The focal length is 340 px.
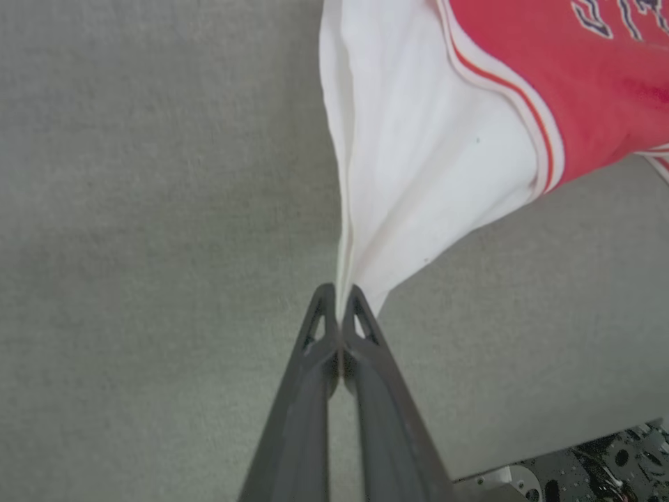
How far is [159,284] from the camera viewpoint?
18.6 cm

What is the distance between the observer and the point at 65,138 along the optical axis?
0.597 ft

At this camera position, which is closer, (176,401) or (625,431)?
(176,401)

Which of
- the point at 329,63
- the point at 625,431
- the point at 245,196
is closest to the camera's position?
the point at 329,63

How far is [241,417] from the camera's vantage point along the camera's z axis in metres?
0.196

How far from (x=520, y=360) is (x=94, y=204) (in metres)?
0.268

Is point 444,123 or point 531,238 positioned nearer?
point 444,123

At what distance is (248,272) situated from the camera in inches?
7.53

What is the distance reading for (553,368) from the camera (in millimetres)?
223

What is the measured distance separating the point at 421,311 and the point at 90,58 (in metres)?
0.238

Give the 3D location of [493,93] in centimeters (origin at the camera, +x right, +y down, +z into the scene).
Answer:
(8.3, -8.2, 17.3)

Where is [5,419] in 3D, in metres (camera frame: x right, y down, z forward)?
(-0.176, 0.090, 0.180)

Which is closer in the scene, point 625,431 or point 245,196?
point 245,196

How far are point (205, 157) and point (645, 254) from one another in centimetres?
29.6

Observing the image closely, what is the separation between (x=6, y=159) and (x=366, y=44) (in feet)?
0.648

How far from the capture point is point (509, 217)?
0.211m

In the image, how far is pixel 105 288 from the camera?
0.602 feet

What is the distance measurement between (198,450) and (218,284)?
95mm

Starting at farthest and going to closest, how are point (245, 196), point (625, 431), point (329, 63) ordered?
1. point (625, 431)
2. point (245, 196)
3. point (329, 63)

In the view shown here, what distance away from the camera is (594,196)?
220 millimetres

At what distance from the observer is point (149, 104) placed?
18.7 cm

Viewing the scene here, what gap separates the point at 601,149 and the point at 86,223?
0.288 m

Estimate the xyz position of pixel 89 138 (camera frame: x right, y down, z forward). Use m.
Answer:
(-0.132, -0.061, 0.183)
